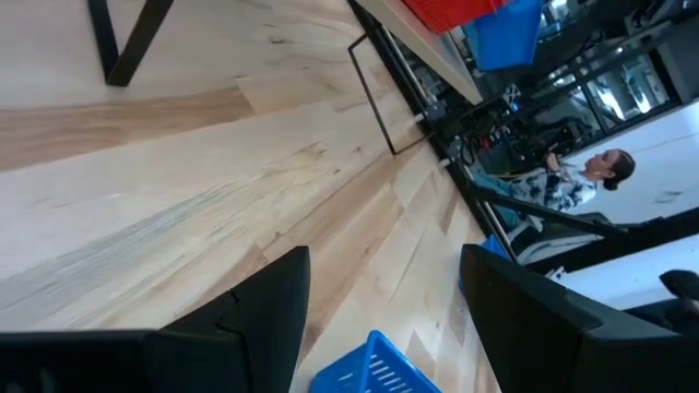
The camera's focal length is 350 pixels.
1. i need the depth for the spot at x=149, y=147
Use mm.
That's 222 mm.
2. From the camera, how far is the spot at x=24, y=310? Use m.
Approximately 0.145 m.
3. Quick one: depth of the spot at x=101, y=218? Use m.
Its depth is about 0.182 m.
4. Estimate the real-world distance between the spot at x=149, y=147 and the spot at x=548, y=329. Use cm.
About 23.4 cm apart.
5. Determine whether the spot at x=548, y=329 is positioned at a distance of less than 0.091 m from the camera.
Yes.
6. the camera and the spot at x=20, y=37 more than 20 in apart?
No.
